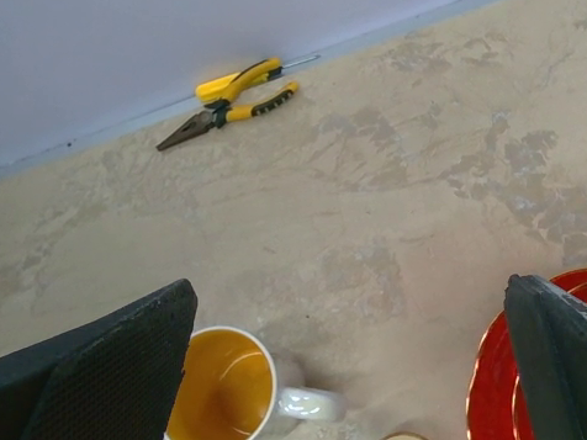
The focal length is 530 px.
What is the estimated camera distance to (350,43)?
23.79 inches

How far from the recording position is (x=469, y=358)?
462 mm

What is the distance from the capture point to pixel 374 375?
47.6 centimetres

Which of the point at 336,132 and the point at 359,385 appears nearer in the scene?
the point at 359,385

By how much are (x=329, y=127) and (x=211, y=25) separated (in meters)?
0.158

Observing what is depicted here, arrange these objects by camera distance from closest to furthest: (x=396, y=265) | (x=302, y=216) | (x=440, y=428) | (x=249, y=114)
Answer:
(x=440, y=428), (x=396, y=265), (x=302, y=216), (x=249, y=114)

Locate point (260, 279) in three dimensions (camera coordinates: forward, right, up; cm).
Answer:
(52.8, -2.9, -5.7)

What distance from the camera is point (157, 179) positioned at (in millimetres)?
589

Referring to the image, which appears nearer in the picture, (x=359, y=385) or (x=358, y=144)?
(x=359, y=385)

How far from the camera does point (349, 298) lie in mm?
503

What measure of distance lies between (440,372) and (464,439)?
0.190 ft

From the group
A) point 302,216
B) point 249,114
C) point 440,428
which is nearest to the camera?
point 440,428

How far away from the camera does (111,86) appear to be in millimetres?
594

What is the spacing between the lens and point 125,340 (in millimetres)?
111

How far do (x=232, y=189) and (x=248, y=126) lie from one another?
0.244ft

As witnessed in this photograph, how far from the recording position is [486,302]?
1.555 ft

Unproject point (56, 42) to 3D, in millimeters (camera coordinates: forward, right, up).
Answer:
(528, -217, 166)

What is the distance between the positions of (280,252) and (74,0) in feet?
0.950

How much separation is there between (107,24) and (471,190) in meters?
0.383

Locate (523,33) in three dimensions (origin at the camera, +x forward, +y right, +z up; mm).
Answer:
(559, 260, 212)

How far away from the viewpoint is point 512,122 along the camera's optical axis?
0.526m

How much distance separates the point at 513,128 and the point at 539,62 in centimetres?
9.1

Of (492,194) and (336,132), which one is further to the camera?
(336,132)
